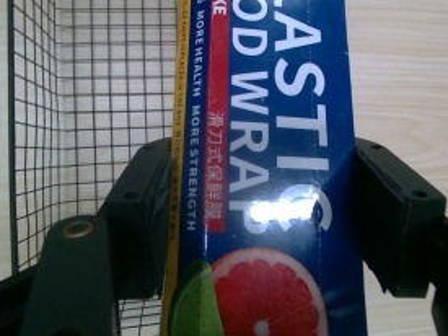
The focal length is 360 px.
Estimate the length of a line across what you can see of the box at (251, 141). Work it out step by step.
Actual span ≈ 4.6 cm
Edges: (173, 141), (352, 141)
Span in pixels = 352 - 173 = 179 px
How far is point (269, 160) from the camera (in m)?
0.086
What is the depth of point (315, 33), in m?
0.099
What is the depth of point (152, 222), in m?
0.074
